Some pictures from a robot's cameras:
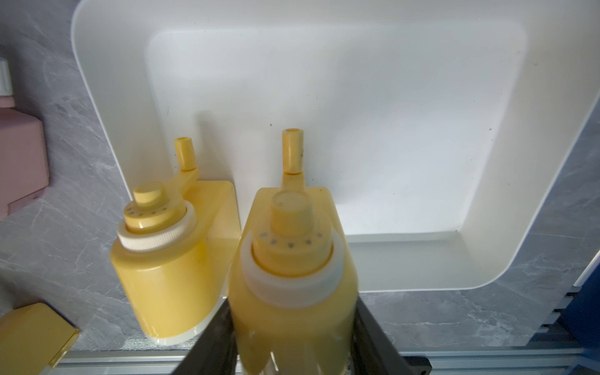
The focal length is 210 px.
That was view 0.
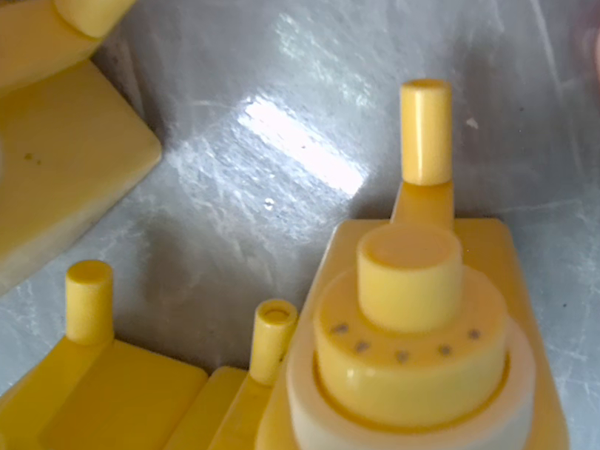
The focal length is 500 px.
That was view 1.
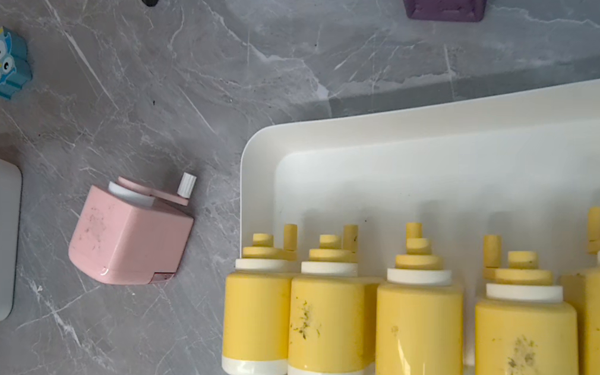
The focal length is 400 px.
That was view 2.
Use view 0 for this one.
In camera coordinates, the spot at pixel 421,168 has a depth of 17 centimeters.
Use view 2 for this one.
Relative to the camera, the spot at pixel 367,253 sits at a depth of 30 centimeters.
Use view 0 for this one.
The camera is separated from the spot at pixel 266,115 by 15 centimeters.
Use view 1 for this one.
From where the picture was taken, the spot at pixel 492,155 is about 12 centimeters away.
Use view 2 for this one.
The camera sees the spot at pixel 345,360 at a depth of 22 centimeters.
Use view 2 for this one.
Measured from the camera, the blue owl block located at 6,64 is 50 centimeters away.
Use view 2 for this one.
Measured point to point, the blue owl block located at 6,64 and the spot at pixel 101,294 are 29 centimeters apart.
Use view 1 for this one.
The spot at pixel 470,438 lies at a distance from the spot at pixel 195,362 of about 13 centimeters.
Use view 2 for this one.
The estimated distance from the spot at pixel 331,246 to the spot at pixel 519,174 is 14 centimeters.
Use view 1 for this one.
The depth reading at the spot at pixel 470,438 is 6 centimeters.
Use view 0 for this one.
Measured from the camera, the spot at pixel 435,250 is 20 centimeters away.
